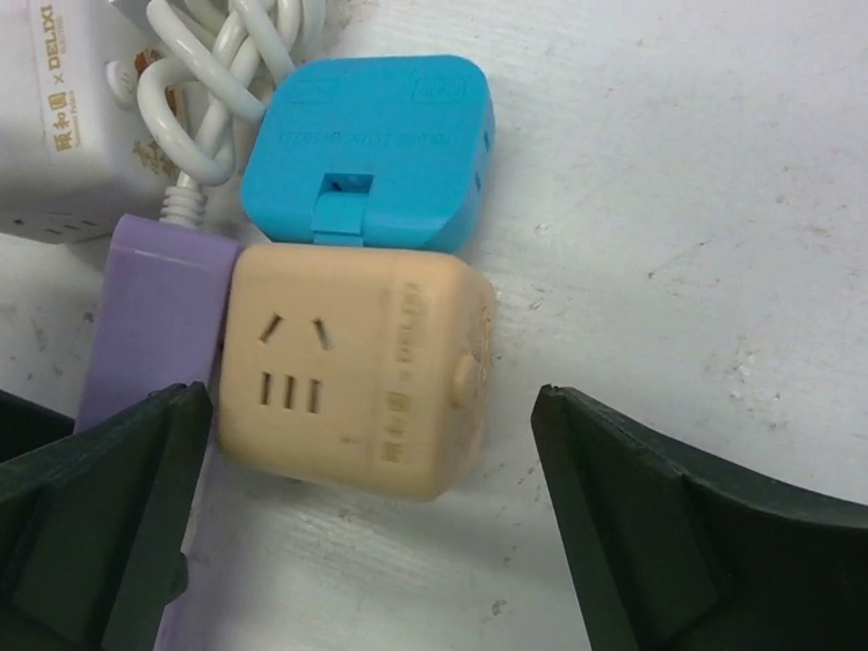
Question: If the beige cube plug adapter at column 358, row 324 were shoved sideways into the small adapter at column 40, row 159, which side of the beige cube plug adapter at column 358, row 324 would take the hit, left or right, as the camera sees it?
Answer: left

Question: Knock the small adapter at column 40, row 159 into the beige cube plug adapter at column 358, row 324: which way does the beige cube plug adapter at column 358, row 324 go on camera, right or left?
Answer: right

